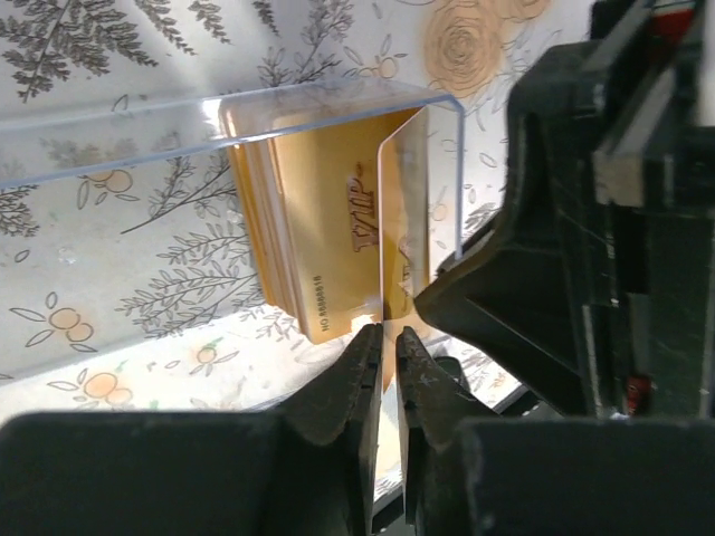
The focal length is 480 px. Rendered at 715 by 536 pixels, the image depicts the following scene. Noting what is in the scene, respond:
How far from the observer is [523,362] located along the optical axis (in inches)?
6.04

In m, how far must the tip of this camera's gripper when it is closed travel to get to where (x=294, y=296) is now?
0.046

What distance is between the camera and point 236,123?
15.5cm

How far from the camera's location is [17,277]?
0.178m

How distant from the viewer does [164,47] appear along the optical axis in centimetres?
16.5

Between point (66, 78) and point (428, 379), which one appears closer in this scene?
point (428, 379)

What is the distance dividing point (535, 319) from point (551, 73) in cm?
7.7

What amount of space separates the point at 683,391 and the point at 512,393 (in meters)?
0.259

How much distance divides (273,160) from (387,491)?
267mm

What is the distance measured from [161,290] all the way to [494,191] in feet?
0.550

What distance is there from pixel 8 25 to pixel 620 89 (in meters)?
0.167

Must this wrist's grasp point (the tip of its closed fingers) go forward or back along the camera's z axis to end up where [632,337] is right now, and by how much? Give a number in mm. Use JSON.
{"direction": "back", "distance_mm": 42}

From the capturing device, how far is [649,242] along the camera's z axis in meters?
0.078

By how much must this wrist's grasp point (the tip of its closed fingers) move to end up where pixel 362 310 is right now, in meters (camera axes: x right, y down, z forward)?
(-0.007, -0.003, 0.040)

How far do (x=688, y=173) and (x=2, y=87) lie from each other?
18.3 cm

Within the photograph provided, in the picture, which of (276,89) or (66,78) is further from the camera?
(276,89)

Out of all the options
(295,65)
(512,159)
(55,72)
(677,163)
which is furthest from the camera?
(295,65)

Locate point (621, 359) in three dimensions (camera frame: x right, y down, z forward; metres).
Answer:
(0.065, 0.022, 0.112)

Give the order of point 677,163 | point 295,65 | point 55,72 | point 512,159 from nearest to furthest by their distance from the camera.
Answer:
point 677,163 < point 512,159 < point 55,72 < point 295,65

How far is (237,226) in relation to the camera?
0.202 meters

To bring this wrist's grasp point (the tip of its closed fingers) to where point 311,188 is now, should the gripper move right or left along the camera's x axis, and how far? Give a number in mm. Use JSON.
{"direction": "left", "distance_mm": 24}

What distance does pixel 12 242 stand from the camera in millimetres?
173

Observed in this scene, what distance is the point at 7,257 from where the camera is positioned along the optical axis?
0.174 m

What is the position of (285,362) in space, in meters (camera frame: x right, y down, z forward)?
(-0.036, 0.047, 0.244)

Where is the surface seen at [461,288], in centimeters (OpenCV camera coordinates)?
(3.4, 0.7, 15.4)

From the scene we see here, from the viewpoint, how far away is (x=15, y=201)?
0.550ft

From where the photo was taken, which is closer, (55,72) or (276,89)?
(55,72)
